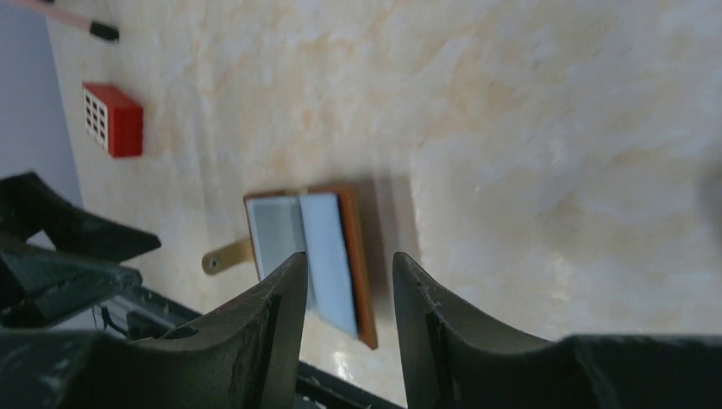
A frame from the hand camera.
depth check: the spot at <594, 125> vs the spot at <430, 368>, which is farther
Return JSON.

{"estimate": "spot at <594, 125>"}

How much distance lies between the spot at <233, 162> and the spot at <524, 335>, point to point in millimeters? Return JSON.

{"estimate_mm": 318}

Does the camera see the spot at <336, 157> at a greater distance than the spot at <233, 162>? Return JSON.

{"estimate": false}

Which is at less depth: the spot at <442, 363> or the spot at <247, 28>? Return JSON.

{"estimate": "spot at <442, 363>"}

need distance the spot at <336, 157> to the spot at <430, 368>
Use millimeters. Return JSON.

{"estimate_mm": 206}

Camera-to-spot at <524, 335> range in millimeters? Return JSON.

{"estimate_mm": 74}

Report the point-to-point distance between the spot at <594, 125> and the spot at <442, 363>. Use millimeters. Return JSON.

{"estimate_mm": 151}

